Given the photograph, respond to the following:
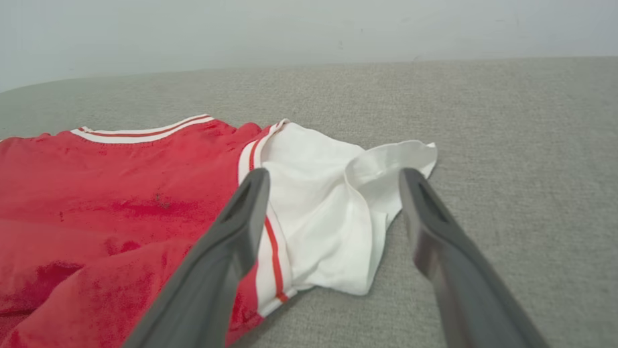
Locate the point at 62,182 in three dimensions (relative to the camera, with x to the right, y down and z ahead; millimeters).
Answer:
(-196, 7, 268)

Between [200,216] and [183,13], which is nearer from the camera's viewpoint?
[200,216]

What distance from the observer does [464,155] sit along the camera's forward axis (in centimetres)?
22.1

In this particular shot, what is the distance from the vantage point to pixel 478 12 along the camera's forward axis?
460 millimetres

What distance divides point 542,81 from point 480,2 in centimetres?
24.6

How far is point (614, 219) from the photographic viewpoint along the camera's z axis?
0.167m

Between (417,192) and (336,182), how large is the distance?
0.321ft

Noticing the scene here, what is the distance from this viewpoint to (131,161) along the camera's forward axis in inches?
10.83

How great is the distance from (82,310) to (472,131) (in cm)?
26.1

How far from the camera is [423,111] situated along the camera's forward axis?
267 mm

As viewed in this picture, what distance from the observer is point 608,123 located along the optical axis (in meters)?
0.220

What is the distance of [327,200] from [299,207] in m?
0.018

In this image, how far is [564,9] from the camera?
42.5 centimetres

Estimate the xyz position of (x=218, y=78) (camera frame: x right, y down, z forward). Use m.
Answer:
(-0.111, -0.118, 0.403)

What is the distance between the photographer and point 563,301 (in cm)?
14.6

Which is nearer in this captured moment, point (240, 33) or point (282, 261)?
point (282, 261)

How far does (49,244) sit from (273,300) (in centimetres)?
12.2

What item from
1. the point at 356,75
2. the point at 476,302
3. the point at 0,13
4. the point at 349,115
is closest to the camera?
the point at 476,302

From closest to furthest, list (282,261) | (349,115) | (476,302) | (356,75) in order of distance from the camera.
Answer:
(476,302), (282,261), (349,115), (356,75)

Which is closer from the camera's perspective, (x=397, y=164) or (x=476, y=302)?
(x=476, y=302)

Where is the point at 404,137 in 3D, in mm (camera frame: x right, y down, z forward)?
(73, -28, 245)

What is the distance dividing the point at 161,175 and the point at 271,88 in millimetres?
157

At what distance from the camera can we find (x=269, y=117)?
0.984ft
